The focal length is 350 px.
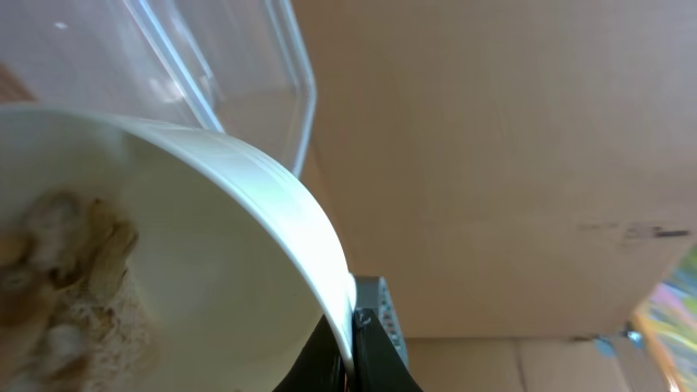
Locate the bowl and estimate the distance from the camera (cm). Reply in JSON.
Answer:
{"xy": [208, 250], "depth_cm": 13.5}

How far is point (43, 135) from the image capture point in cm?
9.7

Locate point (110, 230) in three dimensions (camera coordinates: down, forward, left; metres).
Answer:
(0.012, 0.126, 0.086)

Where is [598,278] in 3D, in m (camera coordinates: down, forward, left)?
(0.212, 0.915, -0.650)

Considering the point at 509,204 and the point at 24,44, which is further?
the point at 509,204

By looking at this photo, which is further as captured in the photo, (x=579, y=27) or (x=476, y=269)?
(x=476, y=269)

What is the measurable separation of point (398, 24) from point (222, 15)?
27.4 cm

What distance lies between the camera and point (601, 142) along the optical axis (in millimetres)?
612

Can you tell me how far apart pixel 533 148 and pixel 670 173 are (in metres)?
0.267

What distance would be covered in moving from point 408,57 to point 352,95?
4.36 inches

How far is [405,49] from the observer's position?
52.6 cm

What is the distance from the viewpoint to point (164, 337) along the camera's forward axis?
5.27 inches

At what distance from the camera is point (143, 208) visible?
12.7 cm

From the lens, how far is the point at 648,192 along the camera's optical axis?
2.251 ft

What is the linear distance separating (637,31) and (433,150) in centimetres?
33.0

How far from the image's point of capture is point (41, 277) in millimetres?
113

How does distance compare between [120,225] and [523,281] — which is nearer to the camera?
[120,225]

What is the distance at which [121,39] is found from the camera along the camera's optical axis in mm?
246
